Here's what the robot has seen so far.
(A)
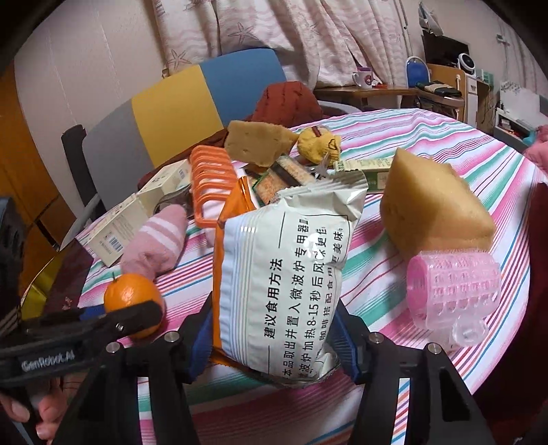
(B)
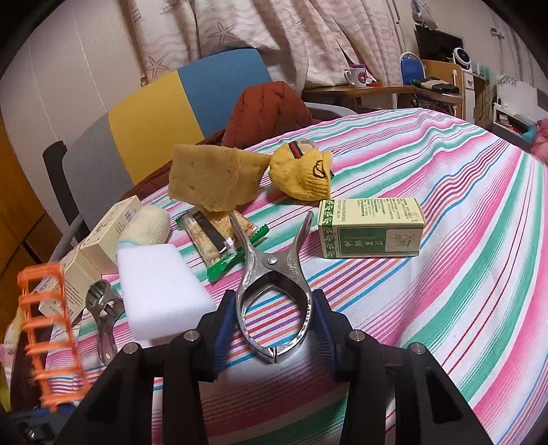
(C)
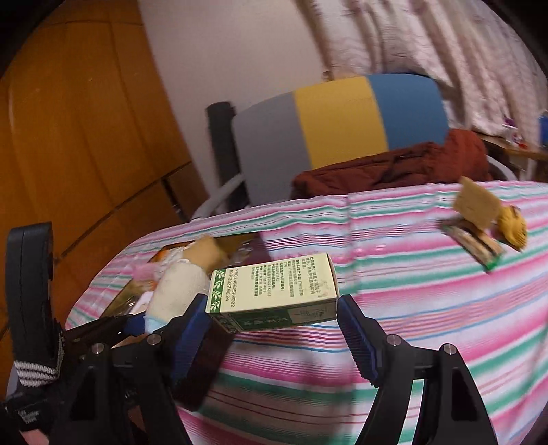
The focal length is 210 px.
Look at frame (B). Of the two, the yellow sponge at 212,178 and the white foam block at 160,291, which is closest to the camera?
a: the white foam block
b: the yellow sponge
a

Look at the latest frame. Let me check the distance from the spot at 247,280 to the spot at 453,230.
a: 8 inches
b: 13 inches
b

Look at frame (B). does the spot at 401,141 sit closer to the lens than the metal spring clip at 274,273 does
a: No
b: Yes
a

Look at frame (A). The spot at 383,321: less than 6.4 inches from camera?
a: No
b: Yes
b

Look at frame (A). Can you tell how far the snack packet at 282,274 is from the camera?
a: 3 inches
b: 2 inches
a

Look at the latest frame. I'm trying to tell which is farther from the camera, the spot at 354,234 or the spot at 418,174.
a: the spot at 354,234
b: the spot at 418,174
b

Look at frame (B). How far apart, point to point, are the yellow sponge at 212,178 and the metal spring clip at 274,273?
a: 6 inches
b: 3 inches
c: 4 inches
c

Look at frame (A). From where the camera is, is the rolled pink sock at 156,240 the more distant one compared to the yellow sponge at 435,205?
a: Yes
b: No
a

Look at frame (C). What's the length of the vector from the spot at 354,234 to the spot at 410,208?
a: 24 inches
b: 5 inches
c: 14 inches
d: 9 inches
b

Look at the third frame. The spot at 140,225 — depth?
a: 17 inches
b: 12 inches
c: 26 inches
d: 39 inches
d

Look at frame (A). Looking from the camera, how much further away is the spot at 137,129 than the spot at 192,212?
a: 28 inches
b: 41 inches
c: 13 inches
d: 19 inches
d

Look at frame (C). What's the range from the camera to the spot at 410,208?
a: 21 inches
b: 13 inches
b

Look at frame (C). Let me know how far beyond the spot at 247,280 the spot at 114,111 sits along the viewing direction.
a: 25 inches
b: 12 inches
a

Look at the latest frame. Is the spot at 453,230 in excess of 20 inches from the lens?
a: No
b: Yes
a

